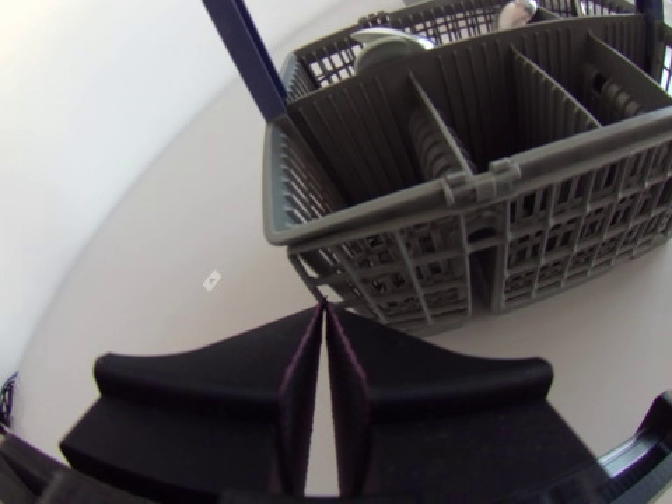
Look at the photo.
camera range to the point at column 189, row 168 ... 16.1 inches.
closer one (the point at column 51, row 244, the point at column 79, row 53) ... The point at column 79, row 53.
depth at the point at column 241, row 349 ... 2.5 inches.
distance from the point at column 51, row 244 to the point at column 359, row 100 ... 23.8 inches.
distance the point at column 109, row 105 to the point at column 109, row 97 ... 0.6 inches.
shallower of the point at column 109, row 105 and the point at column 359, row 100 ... The point at column 359, row 100.
